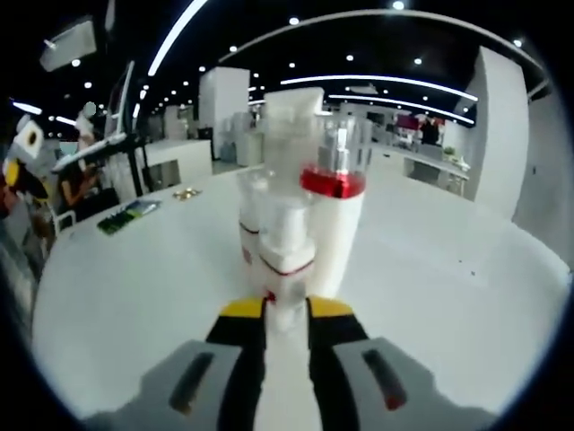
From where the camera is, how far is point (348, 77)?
12.517ft

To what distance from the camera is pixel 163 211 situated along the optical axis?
339 millimetres

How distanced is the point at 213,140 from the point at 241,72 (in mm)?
1917

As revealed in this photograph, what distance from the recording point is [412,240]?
0.877 ft

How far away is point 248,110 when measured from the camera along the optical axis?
4228 millimetres

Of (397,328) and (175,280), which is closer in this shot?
(397,328)

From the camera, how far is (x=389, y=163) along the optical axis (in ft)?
5.887

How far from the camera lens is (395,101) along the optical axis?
4.174 metres

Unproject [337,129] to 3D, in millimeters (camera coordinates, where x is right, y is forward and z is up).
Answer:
(30, 100, 50)

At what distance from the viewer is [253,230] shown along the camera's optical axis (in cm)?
13.7

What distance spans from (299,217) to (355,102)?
615.9 cm

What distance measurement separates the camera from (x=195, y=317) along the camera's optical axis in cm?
14.3

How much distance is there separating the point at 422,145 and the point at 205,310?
3339 millimetres

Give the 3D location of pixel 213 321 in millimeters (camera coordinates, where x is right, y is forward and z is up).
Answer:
(-68, 142, -99)

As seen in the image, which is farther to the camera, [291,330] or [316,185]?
[291,330]

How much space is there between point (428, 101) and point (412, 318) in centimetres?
642.9
